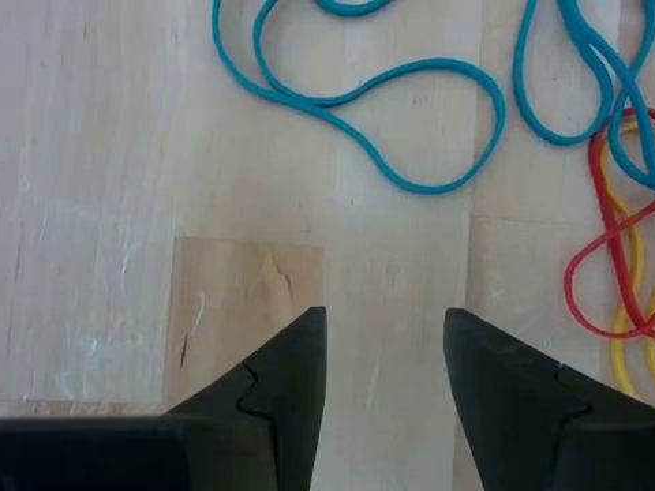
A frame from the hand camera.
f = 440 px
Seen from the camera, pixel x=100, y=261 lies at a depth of 0.127 meters.
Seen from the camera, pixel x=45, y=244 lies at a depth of 0.126 meters.
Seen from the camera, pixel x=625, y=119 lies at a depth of 0.136 meters.
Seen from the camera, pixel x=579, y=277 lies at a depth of 0.135 meters.
